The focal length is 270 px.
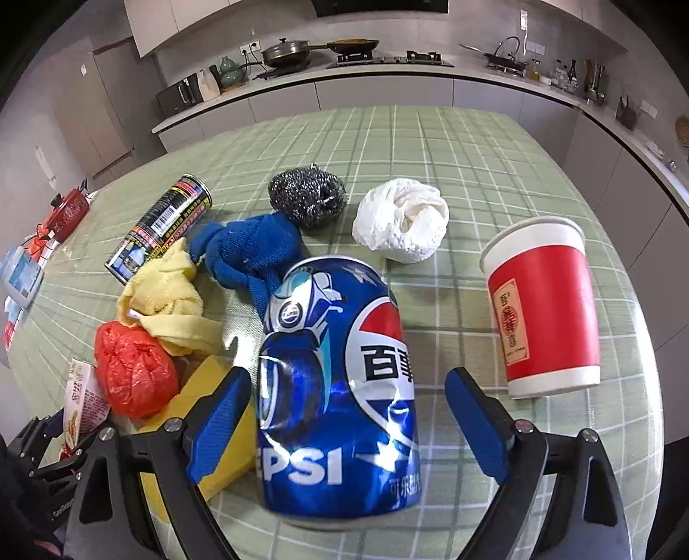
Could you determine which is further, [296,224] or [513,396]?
[296,224]

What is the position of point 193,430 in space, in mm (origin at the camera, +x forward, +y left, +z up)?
(65, 48, -42)

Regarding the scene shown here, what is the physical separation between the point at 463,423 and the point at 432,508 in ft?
0.189

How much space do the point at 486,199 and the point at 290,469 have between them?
251mm

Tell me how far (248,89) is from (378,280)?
176.0cm

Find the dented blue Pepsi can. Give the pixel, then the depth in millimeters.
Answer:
(338,387), 84 millimeters

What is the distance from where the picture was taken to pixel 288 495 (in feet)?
0.214

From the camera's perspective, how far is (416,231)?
0.152 metres

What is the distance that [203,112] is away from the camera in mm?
1278

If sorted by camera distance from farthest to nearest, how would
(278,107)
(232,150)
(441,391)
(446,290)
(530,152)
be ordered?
(278,107), (232,150), (530,152), (446,290), (441,391)

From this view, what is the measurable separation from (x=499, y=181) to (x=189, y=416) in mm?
307

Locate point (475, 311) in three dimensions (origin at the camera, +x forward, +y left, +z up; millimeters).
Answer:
(153, -81, -9)

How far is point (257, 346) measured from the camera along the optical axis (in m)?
0.161

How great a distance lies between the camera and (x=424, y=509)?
0.096 metres

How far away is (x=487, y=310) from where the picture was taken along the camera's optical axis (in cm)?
15.1

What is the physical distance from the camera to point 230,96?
119.8cm

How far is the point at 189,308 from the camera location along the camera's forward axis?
16.6 cm

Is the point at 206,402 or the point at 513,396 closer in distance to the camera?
the point at 206,402
